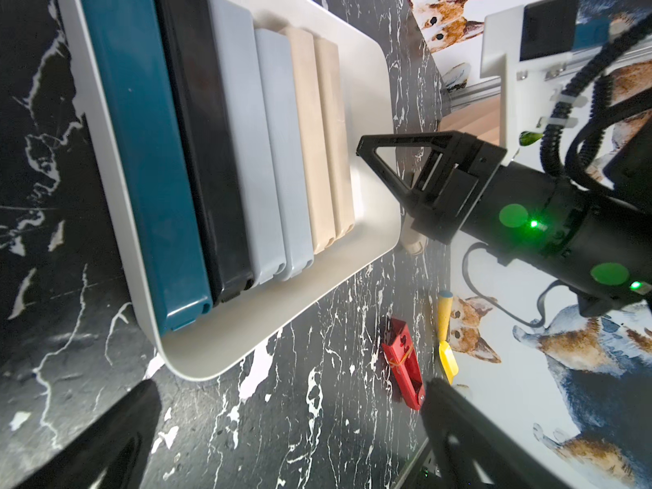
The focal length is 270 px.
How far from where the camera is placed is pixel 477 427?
0.262 ft

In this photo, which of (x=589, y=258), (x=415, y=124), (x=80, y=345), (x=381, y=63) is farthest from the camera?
(x=415, y=124)

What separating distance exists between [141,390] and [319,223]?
139 mm

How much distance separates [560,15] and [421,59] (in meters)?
0.412

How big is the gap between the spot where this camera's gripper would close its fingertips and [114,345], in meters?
0.091

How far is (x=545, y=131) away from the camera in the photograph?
183 mm

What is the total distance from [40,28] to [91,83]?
0.049 meters

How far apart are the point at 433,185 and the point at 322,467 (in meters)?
0.256

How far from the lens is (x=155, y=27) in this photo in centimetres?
9.7

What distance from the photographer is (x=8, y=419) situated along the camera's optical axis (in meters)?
0.090

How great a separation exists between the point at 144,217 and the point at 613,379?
0.810 meters

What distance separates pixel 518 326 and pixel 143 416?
2.510 ft

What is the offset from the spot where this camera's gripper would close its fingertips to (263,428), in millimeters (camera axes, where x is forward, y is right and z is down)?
(103, -35, 78)

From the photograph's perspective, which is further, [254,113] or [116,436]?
[254,113]

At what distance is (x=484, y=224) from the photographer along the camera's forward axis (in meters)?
0.191

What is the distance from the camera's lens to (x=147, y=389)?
80mm

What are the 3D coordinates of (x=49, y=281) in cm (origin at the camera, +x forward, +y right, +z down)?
(9.9, -11.3, 1.4)

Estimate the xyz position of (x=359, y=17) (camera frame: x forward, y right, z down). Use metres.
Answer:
(0.318, 0.037, -0.247)

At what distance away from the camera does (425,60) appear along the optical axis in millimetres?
539

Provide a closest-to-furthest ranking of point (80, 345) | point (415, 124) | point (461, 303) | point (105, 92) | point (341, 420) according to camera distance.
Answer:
point (105, 92)
point (80, 345)
point (341, 420)
point (415, 124)
point (461, 303)

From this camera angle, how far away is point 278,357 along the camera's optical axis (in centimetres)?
21.1

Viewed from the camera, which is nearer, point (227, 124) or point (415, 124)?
point (227, 124)

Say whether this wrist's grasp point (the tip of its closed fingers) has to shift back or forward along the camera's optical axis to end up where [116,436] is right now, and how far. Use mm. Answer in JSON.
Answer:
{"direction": "back", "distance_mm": 31}

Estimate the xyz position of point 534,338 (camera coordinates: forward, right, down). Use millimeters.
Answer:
(650, 440, 189)

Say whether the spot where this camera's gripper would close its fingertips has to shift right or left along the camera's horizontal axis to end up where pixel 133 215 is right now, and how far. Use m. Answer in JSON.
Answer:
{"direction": "left", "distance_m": 0.061}

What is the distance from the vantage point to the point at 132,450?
74 mm

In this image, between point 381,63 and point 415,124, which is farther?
point 415,124
